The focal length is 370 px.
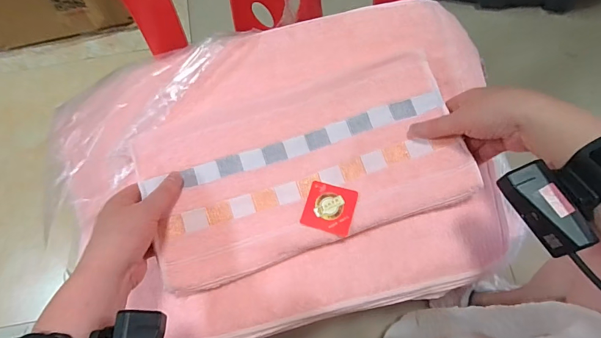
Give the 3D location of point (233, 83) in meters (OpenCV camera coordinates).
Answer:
(-0.077, -0.099, 0.426)

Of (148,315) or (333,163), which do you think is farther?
(333,163)

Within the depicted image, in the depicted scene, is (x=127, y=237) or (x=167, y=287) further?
(x=167, y=287)

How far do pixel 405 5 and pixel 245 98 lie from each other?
218 millimetres

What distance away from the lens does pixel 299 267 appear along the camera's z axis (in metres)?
0.385

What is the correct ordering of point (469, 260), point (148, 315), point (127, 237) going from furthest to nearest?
1. point (469, 260)
2. point (127, 237)
3. point (148, 315)

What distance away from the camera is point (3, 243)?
82.8cm

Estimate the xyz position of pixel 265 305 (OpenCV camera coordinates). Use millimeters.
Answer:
(-36, 140, 379)

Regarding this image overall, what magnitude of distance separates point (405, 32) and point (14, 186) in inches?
35.02

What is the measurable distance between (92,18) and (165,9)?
0.627 metres

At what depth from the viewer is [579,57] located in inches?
33.66

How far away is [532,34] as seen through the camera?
88.2 cm

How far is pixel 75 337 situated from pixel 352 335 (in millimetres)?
573

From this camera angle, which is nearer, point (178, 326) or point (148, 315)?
point (148, 315)

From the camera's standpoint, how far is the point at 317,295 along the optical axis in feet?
1.252

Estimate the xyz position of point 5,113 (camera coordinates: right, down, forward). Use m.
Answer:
(-0.731, -0.139, 0.917)

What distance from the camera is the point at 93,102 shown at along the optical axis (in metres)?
0.431

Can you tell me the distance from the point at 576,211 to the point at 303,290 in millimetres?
246

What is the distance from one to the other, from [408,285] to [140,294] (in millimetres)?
286

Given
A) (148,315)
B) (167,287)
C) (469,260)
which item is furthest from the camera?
(469,260)

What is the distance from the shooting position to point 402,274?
387 mm

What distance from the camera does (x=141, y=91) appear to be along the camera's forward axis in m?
0.421

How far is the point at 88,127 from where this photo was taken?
0.412 m
